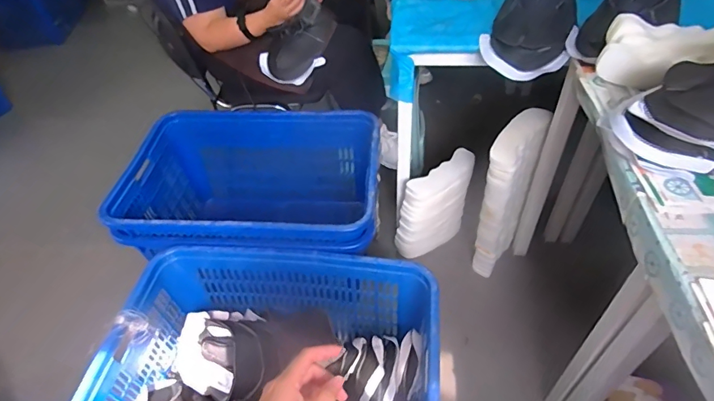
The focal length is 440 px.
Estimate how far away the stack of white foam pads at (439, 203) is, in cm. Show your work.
Edges: (457, 148), (434, 249)
True span ~ 35.8 cm
Apparent span = sqrt((457 - 434)**2 + (249 - 148)**2) = 104 px
Distance from the camera = focal length * true span / apparent span = 440 * 35.8 / 104 = 151.5 cm
